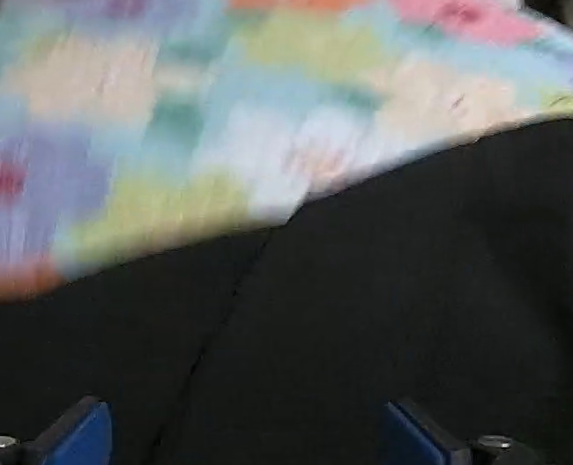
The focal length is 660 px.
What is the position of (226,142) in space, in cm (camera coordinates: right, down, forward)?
(-4.1, -6.2, 45.2)

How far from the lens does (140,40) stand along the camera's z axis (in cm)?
57.6

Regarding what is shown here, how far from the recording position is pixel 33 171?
0.409m

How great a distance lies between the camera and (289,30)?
0.603 meters

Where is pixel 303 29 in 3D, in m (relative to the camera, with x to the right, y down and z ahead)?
(0.018, -0.193, 0.607)

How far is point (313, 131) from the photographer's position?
0.472m

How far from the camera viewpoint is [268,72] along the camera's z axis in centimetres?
53.9

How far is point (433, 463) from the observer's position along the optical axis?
109 millimetres

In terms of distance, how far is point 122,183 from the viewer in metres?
0.407

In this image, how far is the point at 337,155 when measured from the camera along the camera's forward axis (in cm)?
44.7

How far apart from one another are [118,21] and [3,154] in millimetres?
244

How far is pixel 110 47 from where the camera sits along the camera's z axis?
55.9 centimetres

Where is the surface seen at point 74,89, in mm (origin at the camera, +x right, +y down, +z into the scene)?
(-166, -115, 497)
